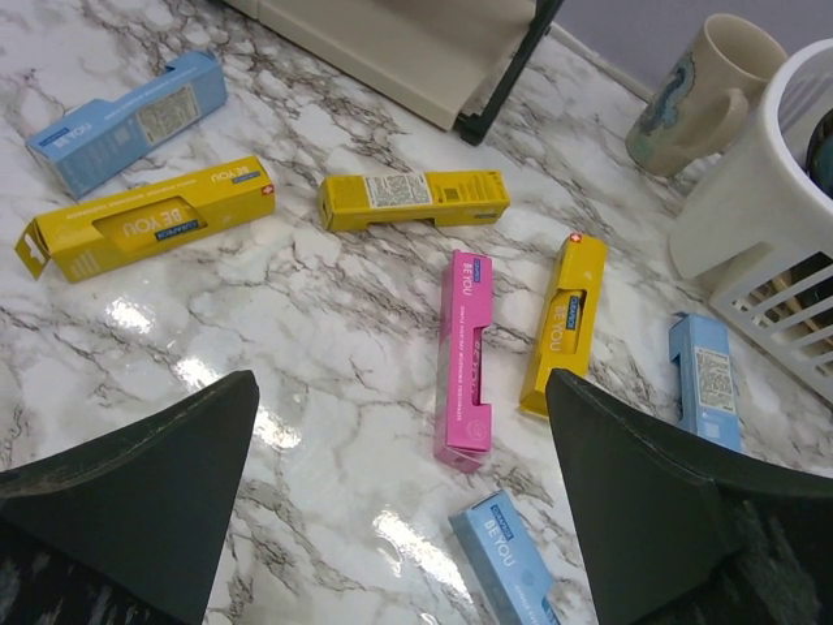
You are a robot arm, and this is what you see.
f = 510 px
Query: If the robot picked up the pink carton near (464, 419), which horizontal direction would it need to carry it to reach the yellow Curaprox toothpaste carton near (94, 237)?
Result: Left
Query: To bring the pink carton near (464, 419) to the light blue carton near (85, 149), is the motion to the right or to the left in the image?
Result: Left
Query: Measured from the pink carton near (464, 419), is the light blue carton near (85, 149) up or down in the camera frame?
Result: Up
